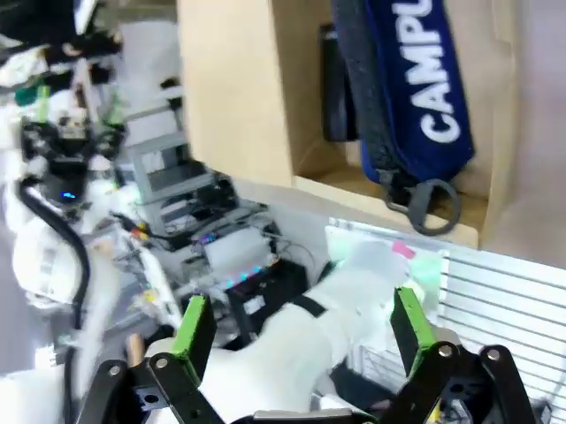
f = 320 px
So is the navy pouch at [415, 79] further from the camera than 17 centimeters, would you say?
yes
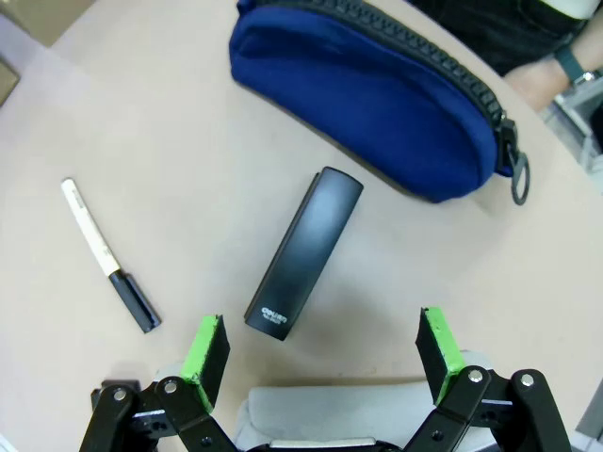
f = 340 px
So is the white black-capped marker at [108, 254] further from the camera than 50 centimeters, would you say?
no
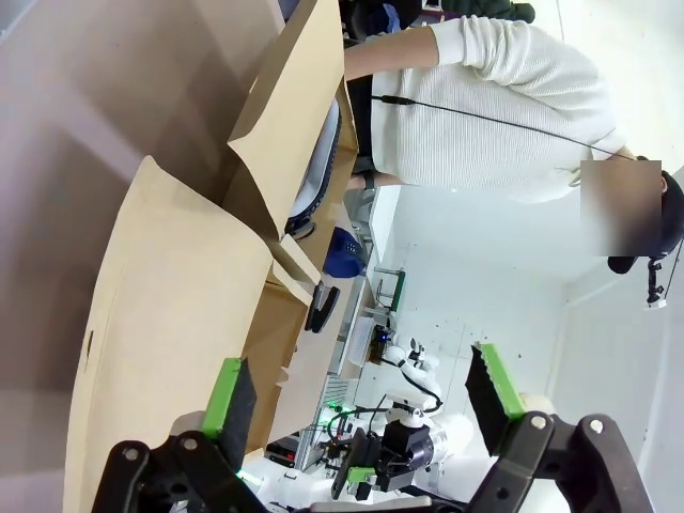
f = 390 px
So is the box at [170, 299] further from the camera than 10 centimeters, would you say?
yes
